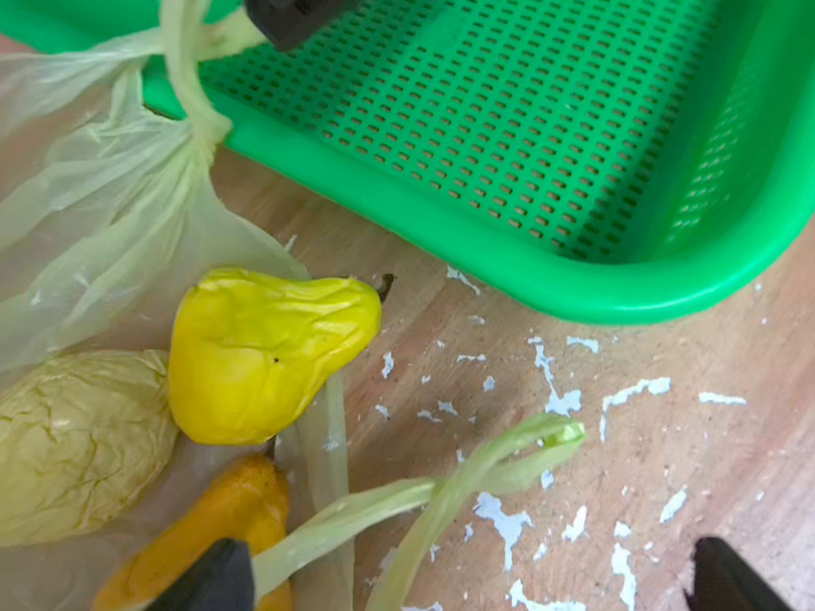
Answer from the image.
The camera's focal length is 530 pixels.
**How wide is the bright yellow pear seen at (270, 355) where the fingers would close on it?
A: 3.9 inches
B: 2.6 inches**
B

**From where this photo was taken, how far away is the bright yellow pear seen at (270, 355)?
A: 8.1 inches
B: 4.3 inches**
A

